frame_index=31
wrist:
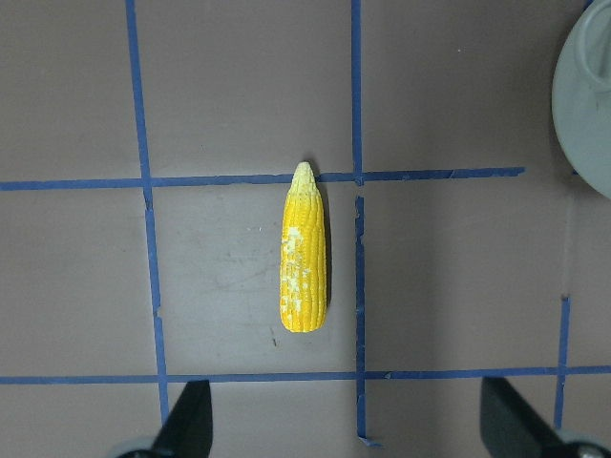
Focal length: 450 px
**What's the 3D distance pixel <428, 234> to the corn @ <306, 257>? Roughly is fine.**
Around 0.15 meters.

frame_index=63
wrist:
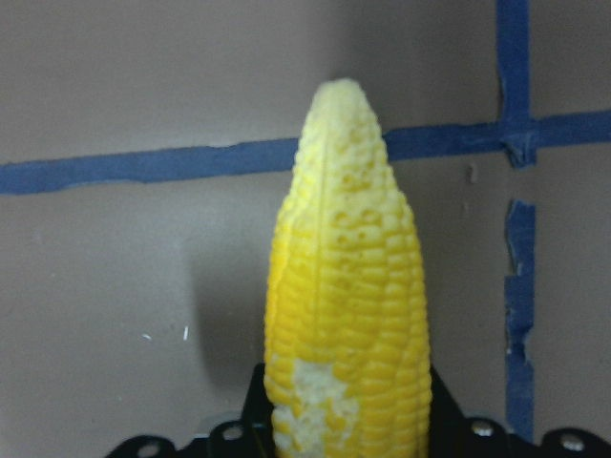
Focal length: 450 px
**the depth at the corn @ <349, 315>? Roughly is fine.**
Around 0.11 meters.

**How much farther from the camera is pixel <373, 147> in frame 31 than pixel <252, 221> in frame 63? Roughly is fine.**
0.33 meters.

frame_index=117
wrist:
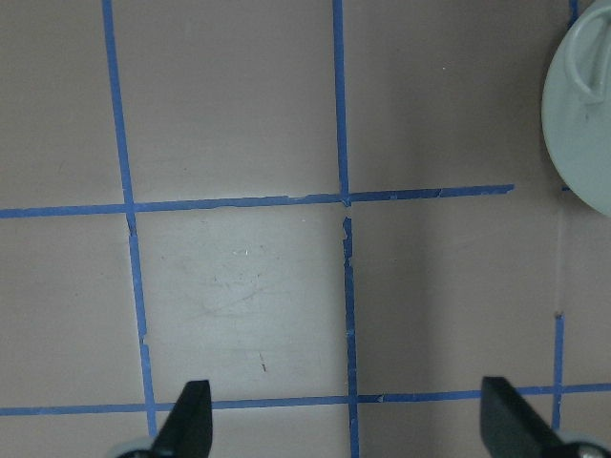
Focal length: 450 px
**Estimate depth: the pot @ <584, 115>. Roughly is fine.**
Around 0.44 meters.

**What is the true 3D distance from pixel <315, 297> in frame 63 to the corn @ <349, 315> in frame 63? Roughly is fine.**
Around 0.01 meters.

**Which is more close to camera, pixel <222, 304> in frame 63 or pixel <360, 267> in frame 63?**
Pixel <360, 267> in frame 63.

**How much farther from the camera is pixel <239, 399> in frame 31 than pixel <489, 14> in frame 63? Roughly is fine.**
0.42 meters.

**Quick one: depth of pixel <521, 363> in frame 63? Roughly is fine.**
Around 0.17 meters.

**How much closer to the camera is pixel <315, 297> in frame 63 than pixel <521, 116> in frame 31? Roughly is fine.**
0.37 meters.

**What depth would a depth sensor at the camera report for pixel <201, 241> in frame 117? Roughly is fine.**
Around 0.50 meters.

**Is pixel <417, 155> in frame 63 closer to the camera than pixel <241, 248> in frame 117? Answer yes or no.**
Yes.

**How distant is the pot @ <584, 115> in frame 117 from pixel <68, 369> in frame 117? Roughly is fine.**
Around 0.63 meters.

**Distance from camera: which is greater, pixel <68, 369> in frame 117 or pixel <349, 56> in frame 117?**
Pixel <68, 369> in frame 117.

